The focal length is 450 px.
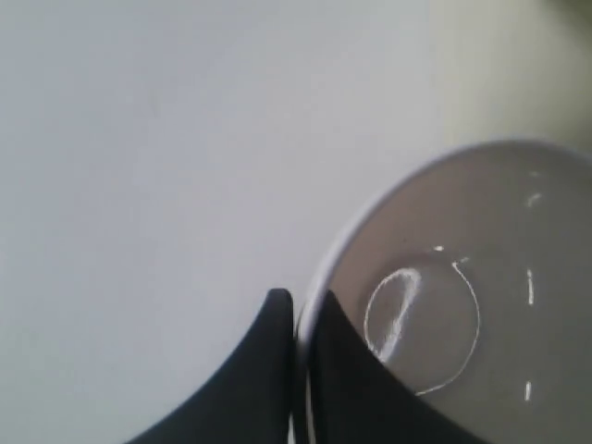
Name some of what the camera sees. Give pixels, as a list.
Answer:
- small white dish [481, 240]

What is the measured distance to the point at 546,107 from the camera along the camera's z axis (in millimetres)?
327

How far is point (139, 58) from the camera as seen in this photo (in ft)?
1.191

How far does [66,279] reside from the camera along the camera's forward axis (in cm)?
30.9

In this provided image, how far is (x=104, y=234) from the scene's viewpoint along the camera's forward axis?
1.042 feet

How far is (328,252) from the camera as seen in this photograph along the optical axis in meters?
0.294

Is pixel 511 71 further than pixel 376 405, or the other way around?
pixel 511 71

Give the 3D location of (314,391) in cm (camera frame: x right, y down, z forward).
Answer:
(0.4, 3.8, 9.1)

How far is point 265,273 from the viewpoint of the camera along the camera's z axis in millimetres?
299

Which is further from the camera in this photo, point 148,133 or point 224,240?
point 148,133

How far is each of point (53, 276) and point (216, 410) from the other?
0.942 feet

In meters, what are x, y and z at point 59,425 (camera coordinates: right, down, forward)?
(-0.141, 0.135, 0.277)

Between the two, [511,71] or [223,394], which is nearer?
[223,394]

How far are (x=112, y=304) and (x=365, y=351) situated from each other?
25.5 cm

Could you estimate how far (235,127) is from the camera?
33.7cm

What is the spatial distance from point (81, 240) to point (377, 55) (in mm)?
252

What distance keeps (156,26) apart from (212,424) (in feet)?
1.206

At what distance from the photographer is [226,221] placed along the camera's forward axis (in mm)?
313
